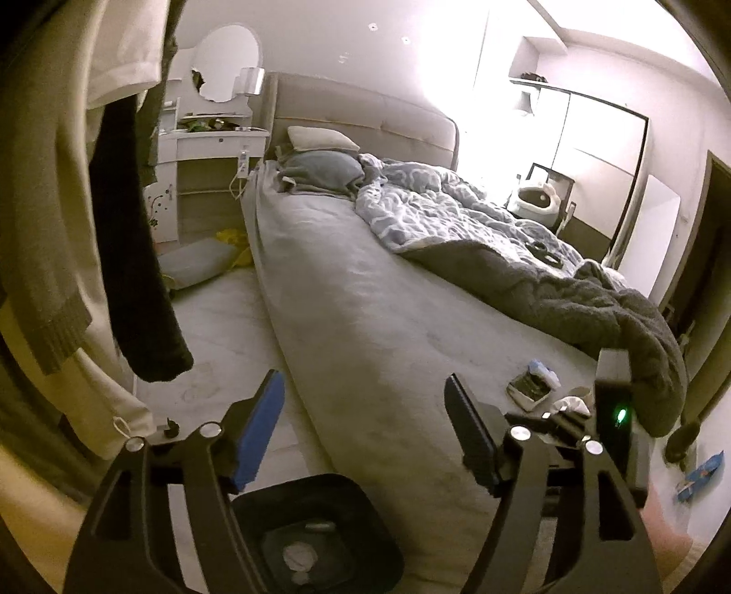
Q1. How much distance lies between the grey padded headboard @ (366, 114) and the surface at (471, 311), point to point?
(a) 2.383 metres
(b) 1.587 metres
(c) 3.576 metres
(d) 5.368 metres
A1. b

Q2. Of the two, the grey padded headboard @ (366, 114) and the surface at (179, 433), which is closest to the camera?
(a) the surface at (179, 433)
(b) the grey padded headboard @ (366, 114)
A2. a

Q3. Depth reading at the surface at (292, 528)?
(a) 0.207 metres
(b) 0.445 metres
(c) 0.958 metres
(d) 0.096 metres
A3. b

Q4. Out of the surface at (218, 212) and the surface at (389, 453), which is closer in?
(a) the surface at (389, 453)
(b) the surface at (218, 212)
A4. a

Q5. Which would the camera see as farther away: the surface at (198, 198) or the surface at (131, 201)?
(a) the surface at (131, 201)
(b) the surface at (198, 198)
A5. b

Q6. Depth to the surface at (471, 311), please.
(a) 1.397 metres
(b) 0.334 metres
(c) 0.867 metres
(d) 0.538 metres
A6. d

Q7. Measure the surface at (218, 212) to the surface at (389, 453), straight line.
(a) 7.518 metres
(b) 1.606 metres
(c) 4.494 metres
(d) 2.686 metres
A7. b

